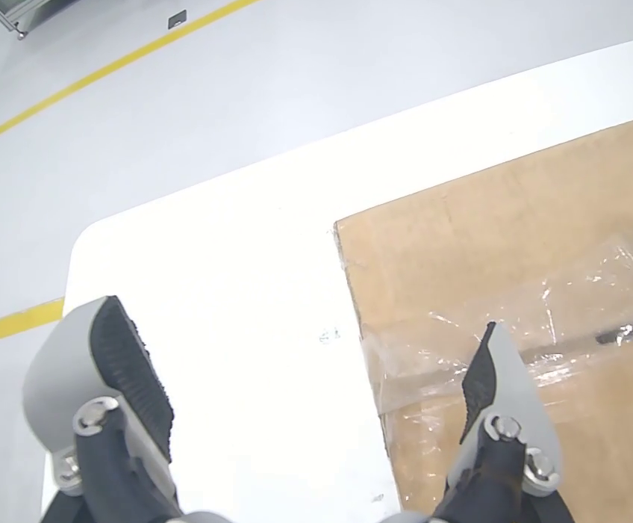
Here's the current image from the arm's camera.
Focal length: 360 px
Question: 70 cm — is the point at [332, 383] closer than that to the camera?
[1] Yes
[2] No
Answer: 1

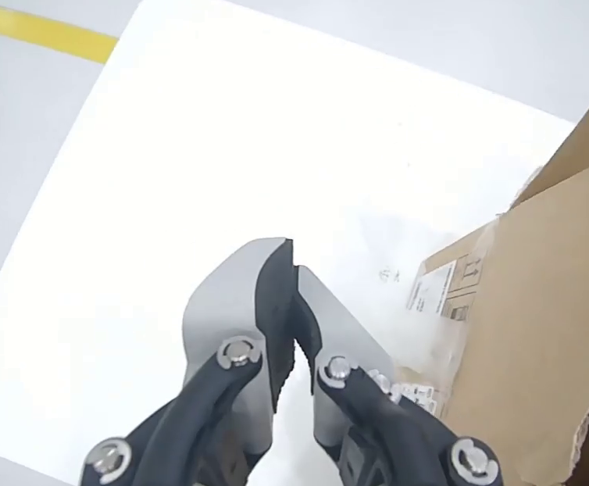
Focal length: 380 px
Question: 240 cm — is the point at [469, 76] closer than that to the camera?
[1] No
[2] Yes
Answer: 2

